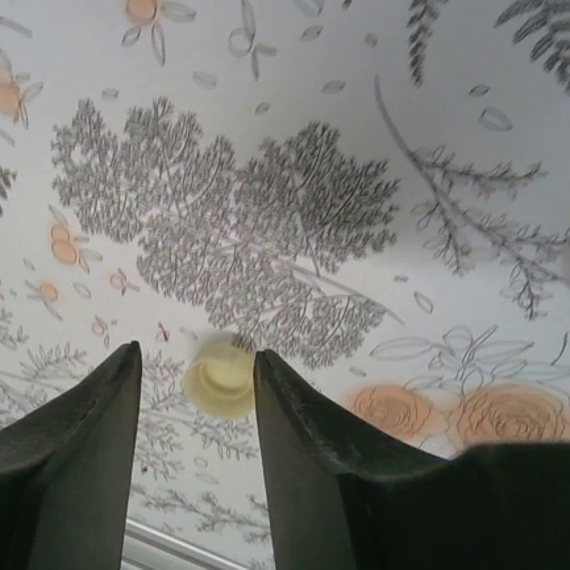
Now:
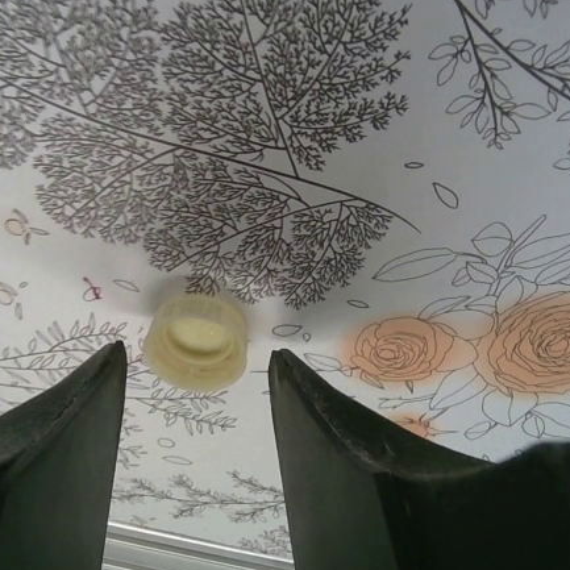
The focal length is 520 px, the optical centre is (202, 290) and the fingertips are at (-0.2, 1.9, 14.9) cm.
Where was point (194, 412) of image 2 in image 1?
[225, 439]
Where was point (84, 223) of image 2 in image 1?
[166, 285]
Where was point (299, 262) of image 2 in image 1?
[316, 334]
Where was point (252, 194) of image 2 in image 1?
[286, 282]
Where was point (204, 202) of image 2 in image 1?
[252, 283]
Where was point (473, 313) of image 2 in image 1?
[445, 391]
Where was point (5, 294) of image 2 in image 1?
[99, 327]
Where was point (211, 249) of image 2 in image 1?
[253, 316]
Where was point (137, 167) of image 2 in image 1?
[208, 253]
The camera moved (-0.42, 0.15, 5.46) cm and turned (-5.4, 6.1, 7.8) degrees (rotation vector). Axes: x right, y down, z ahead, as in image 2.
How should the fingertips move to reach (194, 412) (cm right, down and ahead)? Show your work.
In image 1: (225, 439)
Lens distortion: small
Corrected for the turn = (225, 439) rotated by (5.4, -6.1, -7.8) degrees = (186, 387)
Parallax in y = 387 - 412 = -25 px
Pixels from centre = 387 - 290 = 97 px
Depth = (focal length * move down - pixels from centre * move ahead) / parallax = (520 * 0.15 - 97 * 5.46) / (-25) = (78 - 529.62) / (-25) = -451.62 / (-25) = 18.1 cm
Right of the camera = (x - centre x) * depth / focal length = (194 - 202) * 18.1 / 520 = -0.3 cm
Down from the camera = (y - centre y) * depth / focal length = (412 - 290) * 18.1 / 520 = 4.2 cm
From the fingertips = (right, down, depth) - fingertips = (-0.3, 4.2, 18.1) - (-0.2, 1.9, 14.9) = (-0.1, 2.3, 3.2) cm
Between the fingers? no
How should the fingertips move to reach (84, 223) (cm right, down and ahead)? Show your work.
In image 1: (166, 285)
Lens distortion: small
Corrected for the turn = (166, 285) rotated by (5.4, -6.1, -7.8) degrees = (106, 244)
Parallax in x = 106 - 84 = 22 px
Pixels from centre = 106 - 202 = -96 px
Depth = (focal length * move right - pixels from centre * move ahead) / parallax = (520 * (-0.42) - (-96) * 5.46) / 22 = (-218.4 - (-524.16)) / 22 = 305.76 / 22 = 13.9 cm
Right of the camera = (x - centre x) * depth / focal length = (84 - 202) * 13.9 / 520 = -3.2 cm
Down from the camera = (y - centre y) * depth / focal length = (223 - 290) * 13.9 / 520 = -1.8 cm
From the fingertips = (right, down, depth) - fingertips = (-3.2, -1.8, 13.9) - (-0.2, 1.9, 14.9) = (-3.0, -3.7, -1.0) cm
Between the fingers? no
